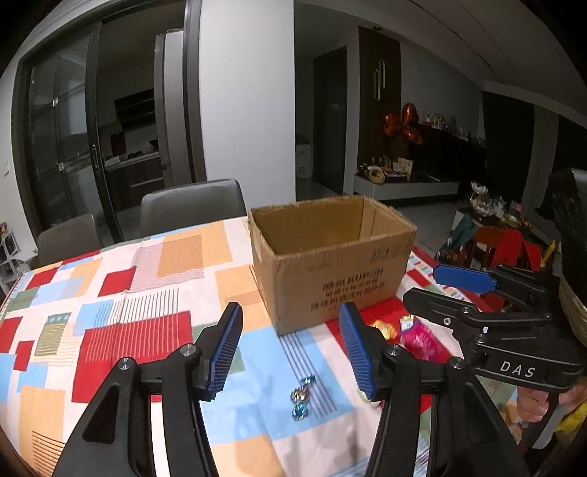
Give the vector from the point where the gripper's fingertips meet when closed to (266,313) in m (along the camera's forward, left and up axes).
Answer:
(0.239, 0.040, -0.072)

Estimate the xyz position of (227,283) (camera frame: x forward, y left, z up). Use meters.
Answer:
(0.434, 0.125, -0.068)

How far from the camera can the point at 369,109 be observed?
2.10 meters

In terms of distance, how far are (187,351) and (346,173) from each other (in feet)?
9.69

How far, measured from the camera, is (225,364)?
0.273 ft

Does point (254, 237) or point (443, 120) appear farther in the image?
point (443, 120)

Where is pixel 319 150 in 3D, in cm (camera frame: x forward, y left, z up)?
(328.7, -45.2, 155.2)

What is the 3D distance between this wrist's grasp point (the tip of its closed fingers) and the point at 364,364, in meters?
0.06

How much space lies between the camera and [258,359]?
11.60 inches

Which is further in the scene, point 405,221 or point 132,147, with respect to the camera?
point 132,147

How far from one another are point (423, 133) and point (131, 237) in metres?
3.85

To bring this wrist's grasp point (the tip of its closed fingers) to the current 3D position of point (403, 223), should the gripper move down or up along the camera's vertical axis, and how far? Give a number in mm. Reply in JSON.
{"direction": "up", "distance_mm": 77}

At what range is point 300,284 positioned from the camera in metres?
0.28

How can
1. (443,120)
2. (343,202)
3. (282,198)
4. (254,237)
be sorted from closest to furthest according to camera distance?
(254,237), (343,202), (282,198), (443,120)

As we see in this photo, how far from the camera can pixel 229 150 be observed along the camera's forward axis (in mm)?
1239

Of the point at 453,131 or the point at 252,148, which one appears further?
the point at 453,131

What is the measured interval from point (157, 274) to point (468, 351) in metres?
0.55

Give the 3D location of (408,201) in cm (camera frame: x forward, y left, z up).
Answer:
(263.2, -154.2, 62.9)

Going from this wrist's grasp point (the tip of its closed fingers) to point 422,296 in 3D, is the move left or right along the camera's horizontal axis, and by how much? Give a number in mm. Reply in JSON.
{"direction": "right", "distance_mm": 85}

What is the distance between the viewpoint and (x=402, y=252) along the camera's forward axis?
1.033 feet

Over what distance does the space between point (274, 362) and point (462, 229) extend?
0.65 meters

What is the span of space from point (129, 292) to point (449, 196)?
12.627 feet

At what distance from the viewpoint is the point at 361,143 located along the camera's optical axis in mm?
2327

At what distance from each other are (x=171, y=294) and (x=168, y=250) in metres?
0.18

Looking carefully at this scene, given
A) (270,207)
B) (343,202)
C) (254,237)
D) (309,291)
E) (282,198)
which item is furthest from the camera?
(282,198)

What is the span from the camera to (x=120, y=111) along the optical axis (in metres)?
2.12

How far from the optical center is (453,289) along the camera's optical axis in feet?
1.27
